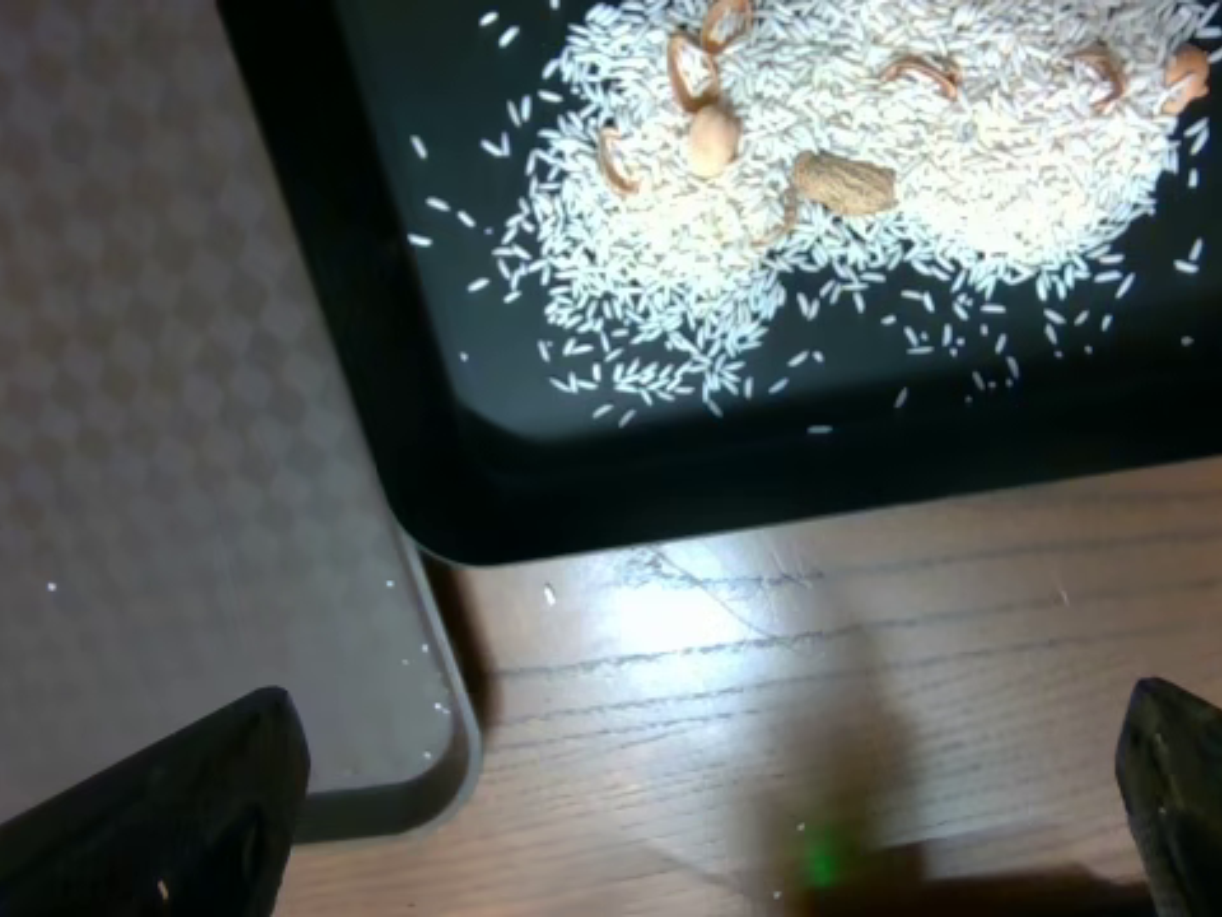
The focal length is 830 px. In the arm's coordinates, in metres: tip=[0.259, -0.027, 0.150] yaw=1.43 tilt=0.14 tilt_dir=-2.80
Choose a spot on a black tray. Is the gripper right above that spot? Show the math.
Black tray: pixel (518, 480)
Spot straight below the gripper: (734, 410)
Error right in the picture ≈ -0.068 m
Error up in the picture ≈ -0.025 m
Picture right, in the arm's axes = (cos(yaw), sin(yaw)) = (cos(1.43), sin(1.43)) = (0.140, 0.990)
Picture up, in the arm's axes = (-sin(yaw), cos(yaw)) = (-0.990, 0.140)
Move = error right × picture right + error up × picture up = -0.068 × (0.140, 0.990) + (-0.025) × (-0.990, 0.140) = (0.015, -0.071) m
New position = tip + move = (0.259, -0.027) + (0.015, -0.071) = (0.274, -0.098) m
Distance to move = √(0.015² + (-0.071)²) = 0.073 m
Lined up (within 0.02 m)? 0.073 ≥ 0.02, so no
